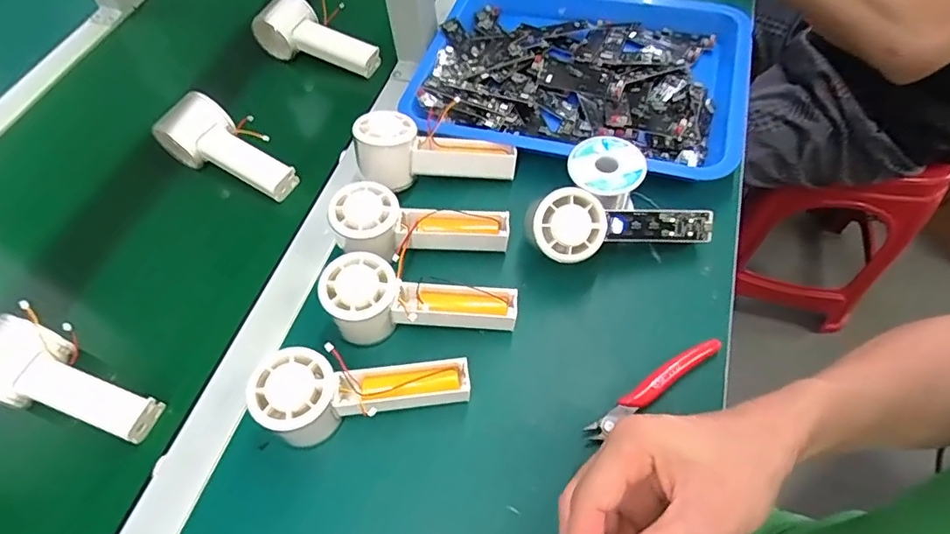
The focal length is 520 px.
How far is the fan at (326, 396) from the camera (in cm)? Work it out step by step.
Opposite edges: (246, 386), (468, 401)
Actual span ≈ 16.3 cm
Span in pixels = √((468 − 246)² + (401 − 386)²) = 223 px
Depth = focal length × actual span ÷ span in pixels = 520 × 16.3 ÷ 223 = 38.0 cm
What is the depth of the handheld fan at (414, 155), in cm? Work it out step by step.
Opposite edges: (352, 128), (513, 178)
Actual span ≈ 16.1 cm
Span in pixels = √((513 − 352)² + (178 − 128)²) = 169 px
Depth = focal length × actual span ÷ span in pixels = 520 × 16.1 ÷ 169 = 49.5 cm
